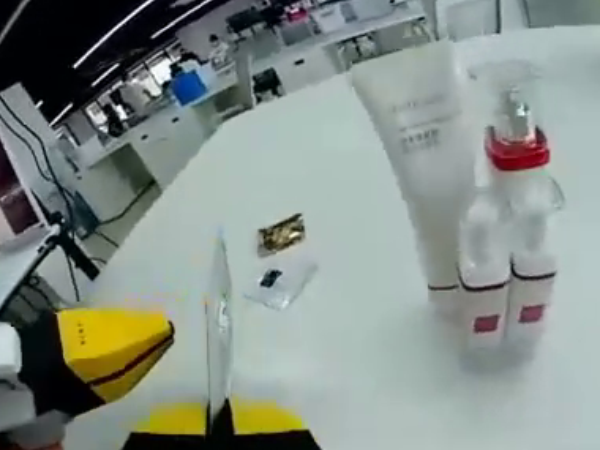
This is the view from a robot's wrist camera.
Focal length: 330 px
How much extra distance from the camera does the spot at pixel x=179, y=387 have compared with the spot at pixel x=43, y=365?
18.8 cm
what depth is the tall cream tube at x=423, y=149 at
17.0 cm
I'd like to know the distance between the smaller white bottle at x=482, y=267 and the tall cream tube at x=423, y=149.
6.8 cm
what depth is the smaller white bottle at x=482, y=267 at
14.8 cm
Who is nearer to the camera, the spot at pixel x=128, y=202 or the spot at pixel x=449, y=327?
The spot at pixel x=449, y=327
